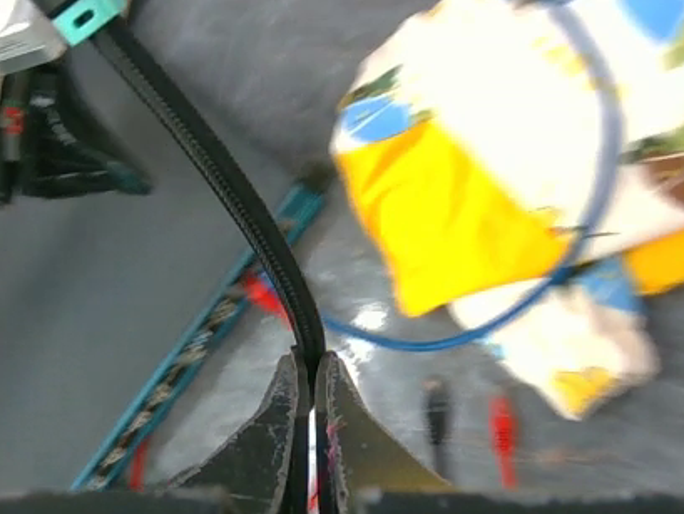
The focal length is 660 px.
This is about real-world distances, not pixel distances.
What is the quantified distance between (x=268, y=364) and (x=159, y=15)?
344 millimetres

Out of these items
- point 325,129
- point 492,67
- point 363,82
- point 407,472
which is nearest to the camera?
point 407,472

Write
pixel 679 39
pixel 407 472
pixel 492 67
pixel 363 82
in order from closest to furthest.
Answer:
1. pixel 407 472
2. pixel 679 39
3. pixel 492 67
4. pixel 363 82

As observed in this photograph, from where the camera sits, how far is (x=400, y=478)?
0.260ft

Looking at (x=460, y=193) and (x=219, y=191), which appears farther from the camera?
(x=460, y=193)

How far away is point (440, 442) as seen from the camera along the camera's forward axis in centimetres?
44.4

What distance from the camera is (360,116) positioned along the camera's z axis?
17.48 inches

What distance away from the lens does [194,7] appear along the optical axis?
0.595 meters

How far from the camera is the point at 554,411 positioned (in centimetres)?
42.0

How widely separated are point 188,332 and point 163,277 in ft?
0.164

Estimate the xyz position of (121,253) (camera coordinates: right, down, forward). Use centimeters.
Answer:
(-17.7, -0.2, 51.8)

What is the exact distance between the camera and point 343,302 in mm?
490

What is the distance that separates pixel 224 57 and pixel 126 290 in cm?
21.9

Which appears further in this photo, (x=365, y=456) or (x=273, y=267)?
(x=273, y=267)

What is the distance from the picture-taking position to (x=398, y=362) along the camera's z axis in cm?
46.5

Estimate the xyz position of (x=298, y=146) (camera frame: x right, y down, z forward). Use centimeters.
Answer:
(-3.5, -8.8, 52.7)

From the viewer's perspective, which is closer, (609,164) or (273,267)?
(273,267)

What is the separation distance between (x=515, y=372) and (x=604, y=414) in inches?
2.44

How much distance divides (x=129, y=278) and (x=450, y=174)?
0.262 m

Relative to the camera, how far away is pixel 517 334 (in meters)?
0.404

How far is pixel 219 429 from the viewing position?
0.513m

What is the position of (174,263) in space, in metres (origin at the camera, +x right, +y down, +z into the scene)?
(-0.127, 0.005, 0.495)

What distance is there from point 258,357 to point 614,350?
26.1 centimetres
